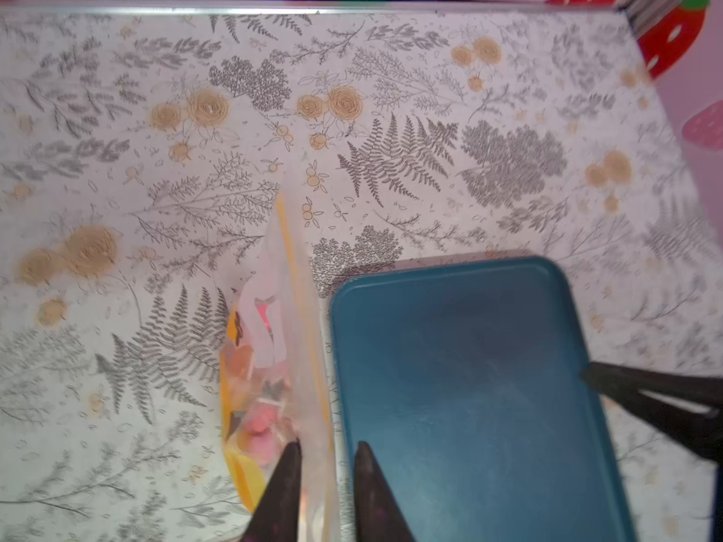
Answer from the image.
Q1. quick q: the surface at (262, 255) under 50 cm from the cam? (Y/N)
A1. Y.

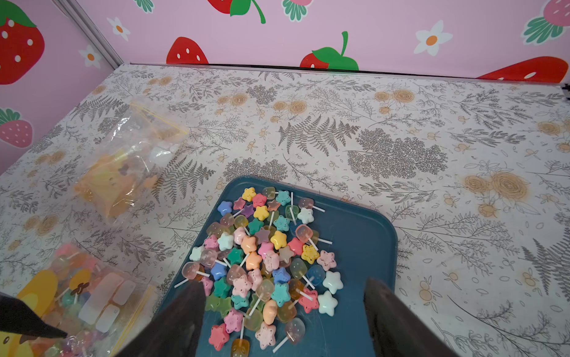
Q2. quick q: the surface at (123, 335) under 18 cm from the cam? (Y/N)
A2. N.

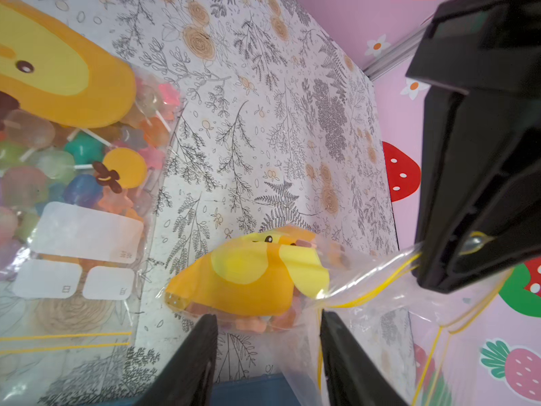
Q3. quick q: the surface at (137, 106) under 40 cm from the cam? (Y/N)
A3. Y.

